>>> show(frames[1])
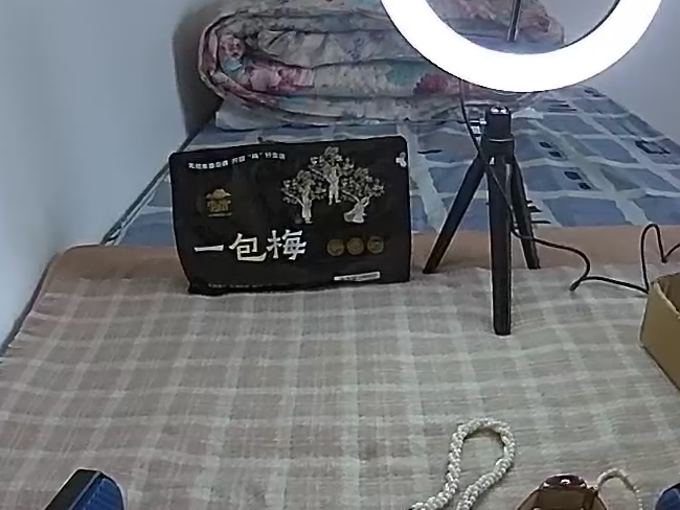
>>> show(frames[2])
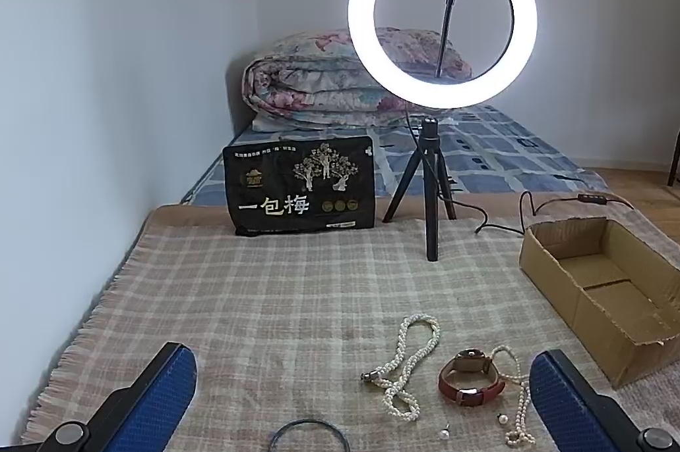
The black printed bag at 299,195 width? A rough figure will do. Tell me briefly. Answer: 0.15 m wide.
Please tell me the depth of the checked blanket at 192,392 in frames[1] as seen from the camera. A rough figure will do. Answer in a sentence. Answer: The checked blanket at 192,392 in frames[1] sits about 0.50 m away.
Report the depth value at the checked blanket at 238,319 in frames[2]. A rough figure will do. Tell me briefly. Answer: Roughly 0.46 m from the viewpoint.
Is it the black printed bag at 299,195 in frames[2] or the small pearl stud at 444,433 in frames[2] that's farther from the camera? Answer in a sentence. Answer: That would be the black printed bag.
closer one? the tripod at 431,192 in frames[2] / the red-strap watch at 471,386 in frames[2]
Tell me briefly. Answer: The red-strap watch, I think.
